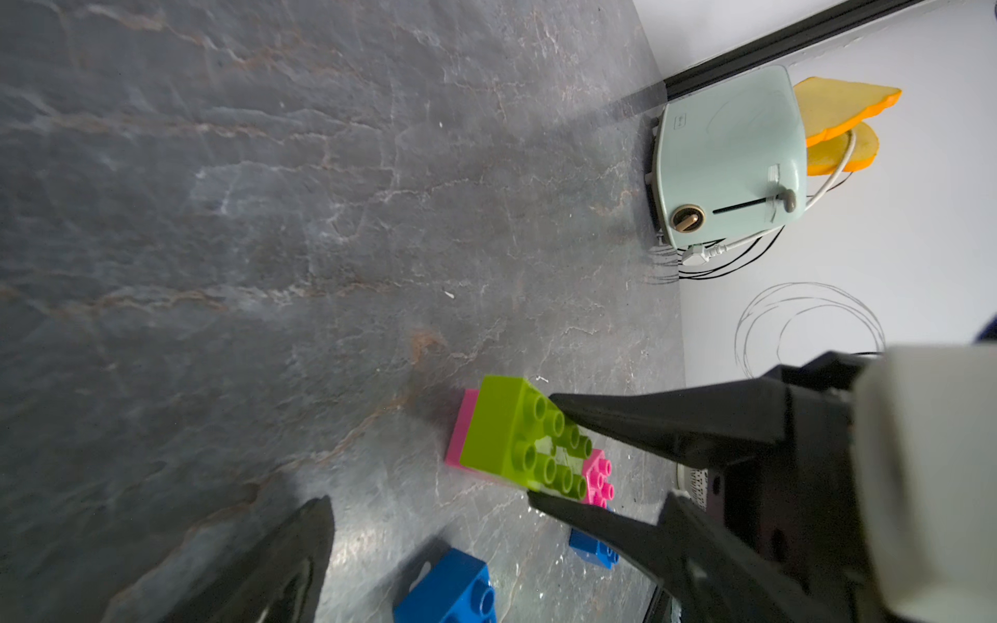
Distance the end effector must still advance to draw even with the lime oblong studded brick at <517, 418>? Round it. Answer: 3cm
